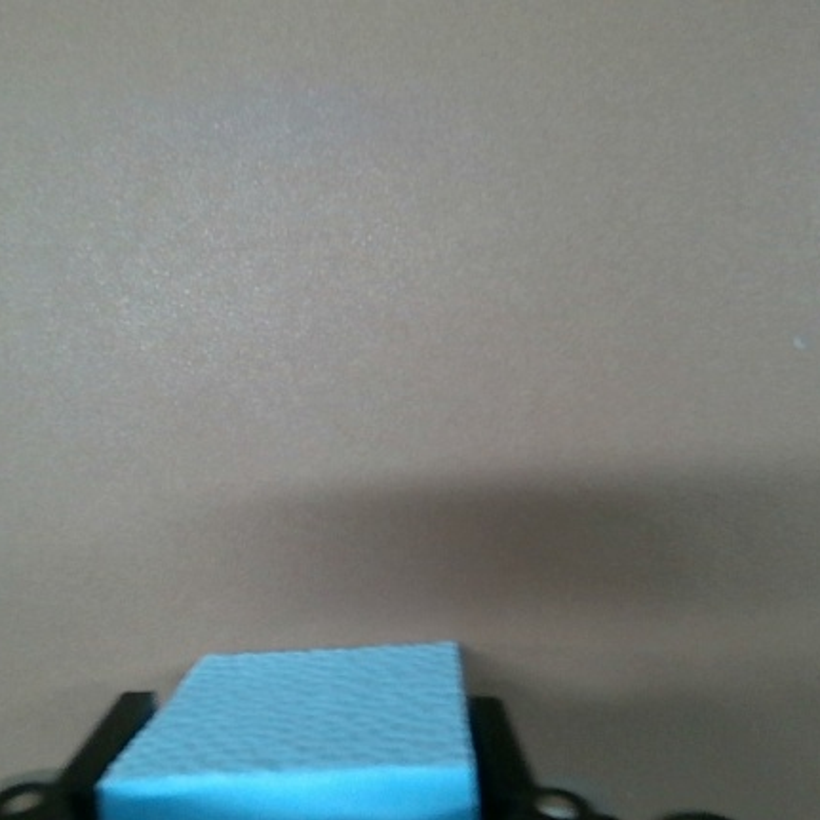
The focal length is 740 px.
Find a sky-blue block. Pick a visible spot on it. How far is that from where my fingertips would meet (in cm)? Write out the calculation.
Where the fingertips would meet: pixel (316, 727), depth ≈ 16.4 cm
Sky-blue block: pixel (303, 780), depth ≈ 11.4 cm
Ahead = object depth - fingertip depth = 11.4 - 16.4 = -5.0 cm
Right of the fingertips ≈ 0.1 cm
Down from the fingertips ≈ -1.0 cm
Total distance = √(ahead² + right² + down²) = √((-5.0)² + 0.1² + (-1.0)²) = 5.1 cm
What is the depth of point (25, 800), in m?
0.113
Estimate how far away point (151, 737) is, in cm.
13.0
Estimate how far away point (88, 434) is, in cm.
16.9
